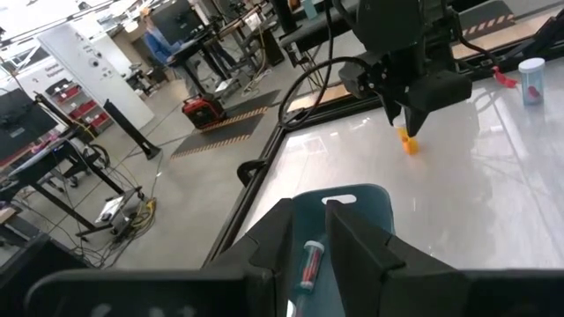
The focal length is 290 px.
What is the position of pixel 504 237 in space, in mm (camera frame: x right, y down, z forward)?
(231, 80, 296)

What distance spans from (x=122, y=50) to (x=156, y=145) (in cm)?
193.2

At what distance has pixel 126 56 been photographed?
494.3 cm

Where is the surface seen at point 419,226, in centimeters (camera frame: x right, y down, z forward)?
(16.9, 8.2, 35.4)

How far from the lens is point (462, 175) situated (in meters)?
0.378

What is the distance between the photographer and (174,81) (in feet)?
18.602

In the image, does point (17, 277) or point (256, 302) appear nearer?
point (256, 302)

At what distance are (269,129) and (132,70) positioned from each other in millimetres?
3581

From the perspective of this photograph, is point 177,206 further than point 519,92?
Yes

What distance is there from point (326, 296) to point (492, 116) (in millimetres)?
360

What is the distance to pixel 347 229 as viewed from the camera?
0.078m

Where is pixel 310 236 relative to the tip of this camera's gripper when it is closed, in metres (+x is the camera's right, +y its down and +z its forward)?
(0.027, 0.087, 0.294)

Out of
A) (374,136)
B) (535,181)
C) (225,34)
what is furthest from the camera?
(225,34)

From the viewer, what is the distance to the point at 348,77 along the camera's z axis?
0.361m

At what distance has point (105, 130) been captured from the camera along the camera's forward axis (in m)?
5.311

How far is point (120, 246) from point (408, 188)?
287.7 centimetres

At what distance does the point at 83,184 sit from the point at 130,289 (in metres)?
5.207

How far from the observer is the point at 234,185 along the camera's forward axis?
2.391 m

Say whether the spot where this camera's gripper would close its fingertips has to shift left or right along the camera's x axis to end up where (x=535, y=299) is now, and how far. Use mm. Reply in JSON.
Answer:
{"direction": "right", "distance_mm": 21}

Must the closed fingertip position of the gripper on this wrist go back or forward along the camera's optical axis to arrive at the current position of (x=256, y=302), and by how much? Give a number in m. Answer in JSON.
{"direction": "back", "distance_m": 0.072}

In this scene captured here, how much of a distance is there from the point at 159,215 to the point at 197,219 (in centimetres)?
63.1

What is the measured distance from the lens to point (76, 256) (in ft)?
6.756

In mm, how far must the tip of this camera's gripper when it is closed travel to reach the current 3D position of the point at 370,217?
280

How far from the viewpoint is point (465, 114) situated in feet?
1.507

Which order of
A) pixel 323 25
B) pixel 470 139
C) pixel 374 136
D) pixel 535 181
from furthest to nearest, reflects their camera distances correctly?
1. pixel 323 25
2. pixel 374 136
3. pixel 470 139
4. pixel 535 181

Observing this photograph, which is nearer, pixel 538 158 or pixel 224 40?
pixel 538 158

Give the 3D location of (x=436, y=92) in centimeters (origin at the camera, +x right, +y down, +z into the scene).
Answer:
(16.7, -7.5, 31.1)
